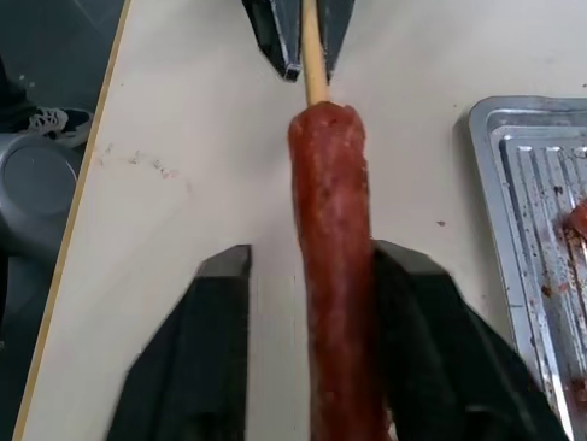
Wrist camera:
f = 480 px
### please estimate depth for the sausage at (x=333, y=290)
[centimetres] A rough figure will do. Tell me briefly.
I'd say 9cm.

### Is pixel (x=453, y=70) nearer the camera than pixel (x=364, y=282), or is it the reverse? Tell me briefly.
Going with pixel (x=364, y=282).

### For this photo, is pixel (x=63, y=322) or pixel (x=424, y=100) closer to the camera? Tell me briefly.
The closer one is pixel (x=63, y=322).

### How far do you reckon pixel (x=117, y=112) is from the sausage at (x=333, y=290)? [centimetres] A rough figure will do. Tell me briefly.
About 17cm.

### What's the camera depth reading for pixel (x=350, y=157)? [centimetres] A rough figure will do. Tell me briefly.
It's 10cm away.

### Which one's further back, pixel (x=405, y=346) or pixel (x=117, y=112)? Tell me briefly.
Pixel (x=117, y=112) is further.

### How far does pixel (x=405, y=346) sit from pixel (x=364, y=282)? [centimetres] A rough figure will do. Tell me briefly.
Just about 2cm.

